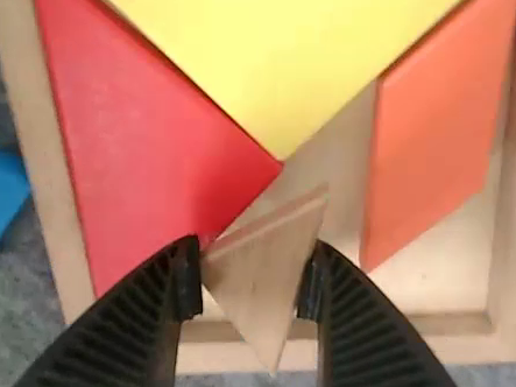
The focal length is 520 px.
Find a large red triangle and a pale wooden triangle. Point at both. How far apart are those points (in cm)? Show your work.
Large red triangle: pixel (131, 152), depth: about 12.9 cm
Pale wooden triangle: pixel (264, 239), depth: about 12.4 cm
Gap in the image plane: about 3.9 cm
Depth gap = 12.9 - 12.4 = 0.5 cm
Straight-line distance = sqrt(gap in the image plane^2 + depth gap^2) = sqrt(3.9^2 + 0.5^2) = 3.9 cm
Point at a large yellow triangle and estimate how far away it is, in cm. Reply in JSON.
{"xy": [281, 22], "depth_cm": 11.8}
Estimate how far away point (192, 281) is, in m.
0.12
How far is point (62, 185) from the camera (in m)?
0.13
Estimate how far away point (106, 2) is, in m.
0.12
